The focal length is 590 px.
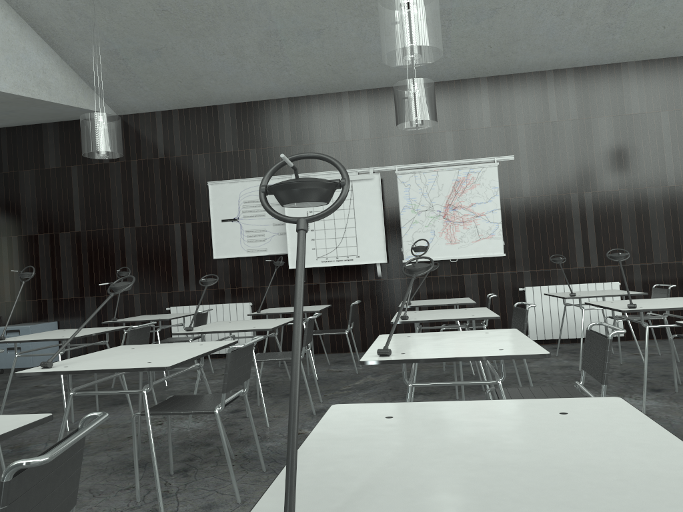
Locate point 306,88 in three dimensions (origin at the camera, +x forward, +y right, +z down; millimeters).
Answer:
(7346, -435, -2083)

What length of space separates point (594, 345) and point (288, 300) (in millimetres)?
5174

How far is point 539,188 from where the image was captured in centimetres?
701

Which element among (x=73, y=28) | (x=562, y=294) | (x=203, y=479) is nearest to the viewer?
(x=203, y=479)

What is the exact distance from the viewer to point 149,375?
257 cm

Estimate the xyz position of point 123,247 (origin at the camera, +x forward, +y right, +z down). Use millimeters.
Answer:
(7726, -2845, -118)

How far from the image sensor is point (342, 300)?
7307 millimetres

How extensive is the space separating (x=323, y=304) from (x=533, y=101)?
11.6 ft

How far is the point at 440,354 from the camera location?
89.8 inches

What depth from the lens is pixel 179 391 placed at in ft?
17.7

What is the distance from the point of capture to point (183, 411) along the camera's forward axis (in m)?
2.69

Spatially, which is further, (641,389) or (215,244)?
(215,244)

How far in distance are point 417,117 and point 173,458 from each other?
3283 millimetres

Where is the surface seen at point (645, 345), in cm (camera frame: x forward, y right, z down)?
(372, 192, 56)

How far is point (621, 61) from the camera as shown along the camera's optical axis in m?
6.95

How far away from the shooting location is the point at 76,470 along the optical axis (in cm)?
137

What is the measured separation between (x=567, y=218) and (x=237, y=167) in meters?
4.09

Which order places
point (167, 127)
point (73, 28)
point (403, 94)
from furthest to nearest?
point (167, 127) → point (73, 28) → point (403, 94)

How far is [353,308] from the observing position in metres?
5.88

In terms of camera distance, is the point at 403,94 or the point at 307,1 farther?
the point at 307,1

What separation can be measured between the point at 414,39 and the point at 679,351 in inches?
175

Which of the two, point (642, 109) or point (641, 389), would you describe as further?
point (642, 109)

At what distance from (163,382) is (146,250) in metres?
2.30
